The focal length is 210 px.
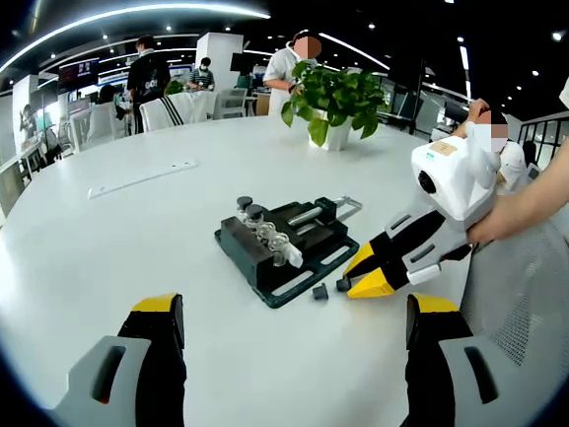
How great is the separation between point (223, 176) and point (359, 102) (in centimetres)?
44.3

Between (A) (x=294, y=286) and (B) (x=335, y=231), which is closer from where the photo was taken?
(A) (x=294, y=286)

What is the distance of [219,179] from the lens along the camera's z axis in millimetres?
428

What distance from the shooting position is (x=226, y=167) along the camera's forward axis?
488 millimetres

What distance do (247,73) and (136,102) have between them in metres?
2.286

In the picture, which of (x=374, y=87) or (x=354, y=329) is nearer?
(x=354, y=329)

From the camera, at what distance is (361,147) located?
2.537ft

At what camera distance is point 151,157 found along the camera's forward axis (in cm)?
52.7

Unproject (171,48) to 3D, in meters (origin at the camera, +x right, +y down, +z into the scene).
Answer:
(-3.274, -4.619, 3.862)

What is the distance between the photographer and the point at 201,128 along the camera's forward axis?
85.7 cm

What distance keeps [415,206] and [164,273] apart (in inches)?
11.82

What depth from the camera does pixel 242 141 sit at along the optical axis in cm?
69.1

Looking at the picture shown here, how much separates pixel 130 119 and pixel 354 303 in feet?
9.356

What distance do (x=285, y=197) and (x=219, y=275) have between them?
8.08 inches

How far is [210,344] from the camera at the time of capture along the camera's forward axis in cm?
15.6

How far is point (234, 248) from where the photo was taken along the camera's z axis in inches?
8.98

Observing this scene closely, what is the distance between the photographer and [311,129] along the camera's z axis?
60.6cm

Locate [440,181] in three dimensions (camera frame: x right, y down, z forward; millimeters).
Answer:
(115, -23, 122)

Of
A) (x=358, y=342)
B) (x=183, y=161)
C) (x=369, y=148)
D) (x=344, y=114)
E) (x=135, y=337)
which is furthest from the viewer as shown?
(x=369, y=148)

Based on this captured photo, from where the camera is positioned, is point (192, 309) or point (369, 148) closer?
point (192, 309)

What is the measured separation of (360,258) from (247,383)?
0.564 feet

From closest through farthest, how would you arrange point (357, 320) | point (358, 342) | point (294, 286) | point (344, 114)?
1. point (358, 342)
2. point (357, 320)
3. point (294, 286)
4. point (344, 114)

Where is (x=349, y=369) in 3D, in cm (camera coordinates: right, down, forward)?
(5.7, 14.2, 14.4)
